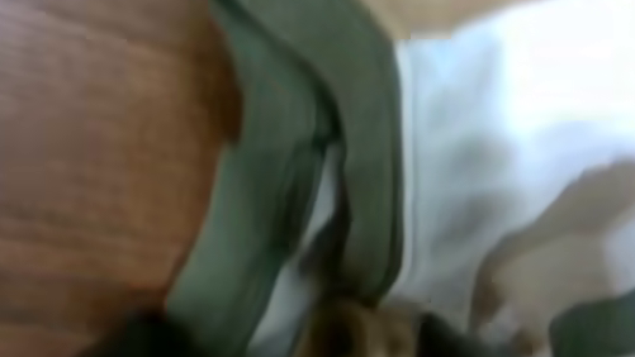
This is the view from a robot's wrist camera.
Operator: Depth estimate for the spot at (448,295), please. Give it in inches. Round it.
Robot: Estimated at 5in.
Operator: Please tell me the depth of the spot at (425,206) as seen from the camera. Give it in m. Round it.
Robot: Close to 0.10m.
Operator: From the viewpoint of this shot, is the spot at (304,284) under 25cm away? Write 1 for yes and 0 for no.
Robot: 1
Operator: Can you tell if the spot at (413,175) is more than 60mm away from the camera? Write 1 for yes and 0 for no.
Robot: 1
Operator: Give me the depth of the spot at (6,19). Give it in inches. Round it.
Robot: Maybe 3in.
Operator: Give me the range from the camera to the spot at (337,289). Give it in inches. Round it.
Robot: Roughly 4in.
